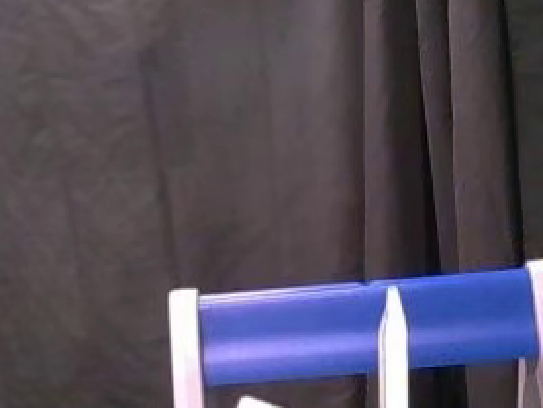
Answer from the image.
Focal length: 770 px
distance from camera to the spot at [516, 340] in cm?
57 cm
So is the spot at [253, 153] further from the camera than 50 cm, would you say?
Yes
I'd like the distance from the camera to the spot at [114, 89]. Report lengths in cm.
133 cm
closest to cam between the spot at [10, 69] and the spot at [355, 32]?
The spot at [355, 32]
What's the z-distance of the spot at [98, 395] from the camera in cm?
135 cm
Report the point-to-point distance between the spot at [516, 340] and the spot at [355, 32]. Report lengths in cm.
71 cm
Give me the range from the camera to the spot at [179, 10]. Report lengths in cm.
130 cm
